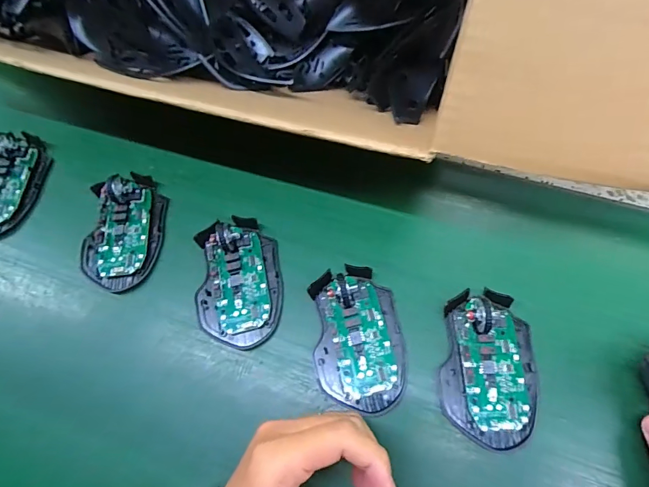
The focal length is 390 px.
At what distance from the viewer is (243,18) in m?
0.354

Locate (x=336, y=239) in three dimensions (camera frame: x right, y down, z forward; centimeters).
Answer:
(1.2, -0.3, 36.4)

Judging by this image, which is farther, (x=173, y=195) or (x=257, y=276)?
(x=173, y=195)

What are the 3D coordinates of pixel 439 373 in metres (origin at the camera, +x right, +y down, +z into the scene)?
(0.092, 0.103, 0.308)

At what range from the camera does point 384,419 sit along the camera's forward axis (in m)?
0.296

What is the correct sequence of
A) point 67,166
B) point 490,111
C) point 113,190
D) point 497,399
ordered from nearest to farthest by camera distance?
point 490,111
point 497,399
point 113,190
point 67,166

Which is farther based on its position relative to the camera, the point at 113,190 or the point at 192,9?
the point at 113,190

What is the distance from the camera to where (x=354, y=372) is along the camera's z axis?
0.310 metres

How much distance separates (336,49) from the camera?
34.8 centimetres

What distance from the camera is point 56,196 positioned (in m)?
0.432

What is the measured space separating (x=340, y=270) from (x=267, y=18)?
228 mm

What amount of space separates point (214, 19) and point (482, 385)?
0.367 metres

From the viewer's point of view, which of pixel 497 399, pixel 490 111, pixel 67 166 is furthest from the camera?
pixel 67 166

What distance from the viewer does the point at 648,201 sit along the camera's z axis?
34.7 cm

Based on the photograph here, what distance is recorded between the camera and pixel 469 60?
219 mm

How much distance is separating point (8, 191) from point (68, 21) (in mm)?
182

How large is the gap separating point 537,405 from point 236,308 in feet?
0.824

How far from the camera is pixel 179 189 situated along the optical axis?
1.349ft

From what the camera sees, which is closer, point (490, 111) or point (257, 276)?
point (490, 111)

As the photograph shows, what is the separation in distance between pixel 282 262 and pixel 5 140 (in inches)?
12.46

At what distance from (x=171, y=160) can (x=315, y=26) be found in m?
0.202

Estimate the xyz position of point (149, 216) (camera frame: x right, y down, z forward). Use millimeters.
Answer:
(-165, -26, 388)

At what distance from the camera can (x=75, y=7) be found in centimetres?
34.5
